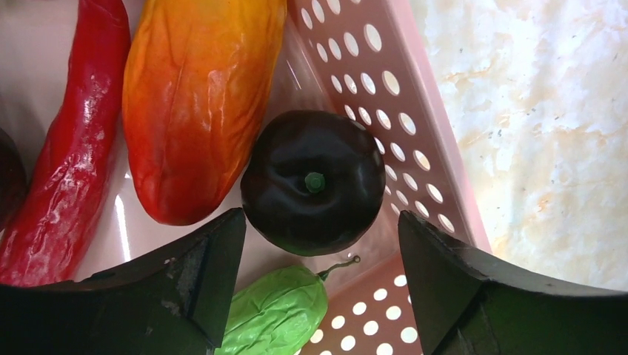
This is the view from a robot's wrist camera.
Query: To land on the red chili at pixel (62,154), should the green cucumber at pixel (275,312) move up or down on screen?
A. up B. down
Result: A.
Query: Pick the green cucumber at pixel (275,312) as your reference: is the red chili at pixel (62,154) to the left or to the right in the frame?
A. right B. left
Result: B.
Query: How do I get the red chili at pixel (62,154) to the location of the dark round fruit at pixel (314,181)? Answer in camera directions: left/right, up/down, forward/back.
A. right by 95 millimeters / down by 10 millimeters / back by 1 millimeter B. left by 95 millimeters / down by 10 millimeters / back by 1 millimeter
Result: A.
